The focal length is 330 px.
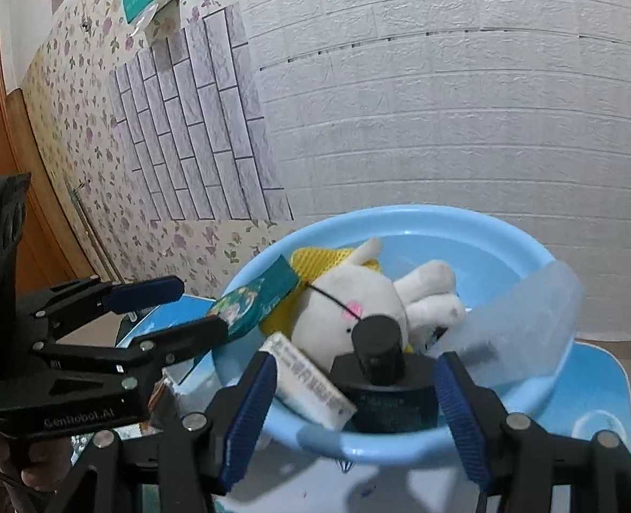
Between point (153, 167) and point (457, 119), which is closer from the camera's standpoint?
point (457, 119)

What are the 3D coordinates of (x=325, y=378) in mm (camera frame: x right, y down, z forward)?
(5, 66, 169)

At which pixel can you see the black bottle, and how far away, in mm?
(387, 381), 150 mm

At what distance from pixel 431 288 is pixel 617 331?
872 millimetres

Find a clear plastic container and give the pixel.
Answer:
(521, 333)

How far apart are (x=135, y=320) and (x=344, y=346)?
1305 mm

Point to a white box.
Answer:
(306, 386)

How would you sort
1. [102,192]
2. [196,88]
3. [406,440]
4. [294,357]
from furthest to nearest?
[102,192], [196,88], [294,357], [406,440]

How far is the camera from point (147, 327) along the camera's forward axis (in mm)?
414

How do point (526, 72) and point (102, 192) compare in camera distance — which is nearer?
point (526, 72)

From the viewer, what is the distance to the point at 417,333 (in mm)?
183

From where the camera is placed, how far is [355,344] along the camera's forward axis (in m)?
0.145

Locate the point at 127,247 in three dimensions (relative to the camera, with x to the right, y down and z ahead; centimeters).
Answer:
(-88.8, -5.0, 136.0)

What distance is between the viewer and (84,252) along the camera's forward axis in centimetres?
166.1

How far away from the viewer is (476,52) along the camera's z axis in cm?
46.2

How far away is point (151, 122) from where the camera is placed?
0.879m

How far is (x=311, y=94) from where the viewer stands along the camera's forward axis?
2.130ft

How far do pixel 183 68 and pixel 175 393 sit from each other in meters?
0.805

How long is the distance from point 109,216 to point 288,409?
148.6 cm

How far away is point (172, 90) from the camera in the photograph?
783 mm
